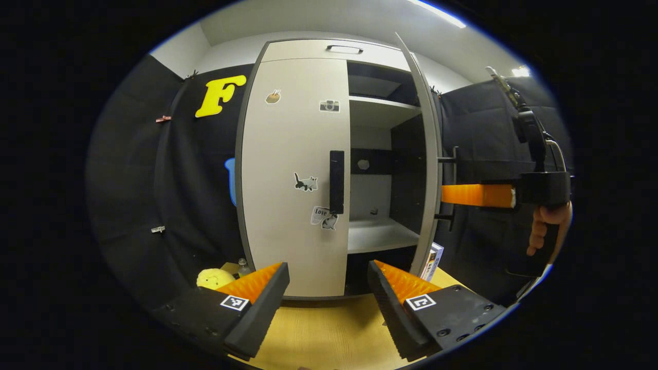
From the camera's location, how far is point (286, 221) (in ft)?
1.224

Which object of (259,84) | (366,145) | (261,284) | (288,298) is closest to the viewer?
(261,284)

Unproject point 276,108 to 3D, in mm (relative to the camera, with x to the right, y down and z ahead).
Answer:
(-125, -219, 344)

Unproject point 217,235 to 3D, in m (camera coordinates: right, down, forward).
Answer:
(-0.608, 0.298, 0.721)

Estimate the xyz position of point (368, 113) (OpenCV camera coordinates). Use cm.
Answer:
(13.4, -27.5, 47.7)

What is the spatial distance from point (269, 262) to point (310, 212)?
20.2cm

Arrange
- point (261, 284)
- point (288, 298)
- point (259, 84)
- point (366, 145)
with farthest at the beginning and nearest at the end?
point (366, 145) → point (288, 298) → point (259, 84) → point (261, 284)

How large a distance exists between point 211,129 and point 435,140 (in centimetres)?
97.7

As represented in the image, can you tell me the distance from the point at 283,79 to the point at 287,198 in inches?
14.09

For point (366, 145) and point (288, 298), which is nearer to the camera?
point (288, 298)

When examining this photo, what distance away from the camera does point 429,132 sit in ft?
1.233

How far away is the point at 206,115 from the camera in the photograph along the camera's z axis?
0.640 meters

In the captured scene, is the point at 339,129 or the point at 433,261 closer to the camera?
the point at 339,129

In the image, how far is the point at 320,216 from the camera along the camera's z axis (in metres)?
0.379

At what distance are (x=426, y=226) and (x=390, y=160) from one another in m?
0.381

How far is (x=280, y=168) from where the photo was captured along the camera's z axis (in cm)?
36.0

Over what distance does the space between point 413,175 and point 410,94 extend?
32.8 cm

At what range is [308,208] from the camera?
1.231ft

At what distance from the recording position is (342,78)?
1.154 feet

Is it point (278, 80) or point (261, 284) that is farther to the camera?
point (278, 80)

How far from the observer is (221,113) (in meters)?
0.663

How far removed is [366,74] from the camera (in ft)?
1.414

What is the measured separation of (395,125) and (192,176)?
102.0 centimetres
